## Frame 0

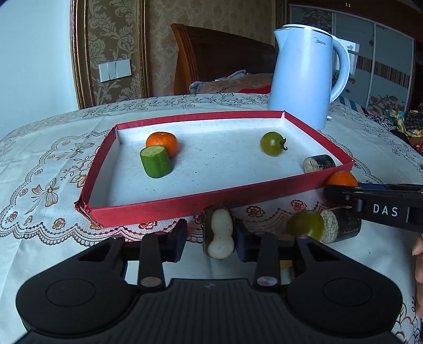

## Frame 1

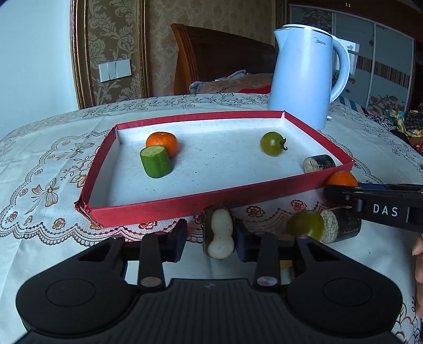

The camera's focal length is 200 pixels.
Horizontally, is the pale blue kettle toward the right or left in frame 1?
right
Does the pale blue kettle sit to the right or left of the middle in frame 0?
right
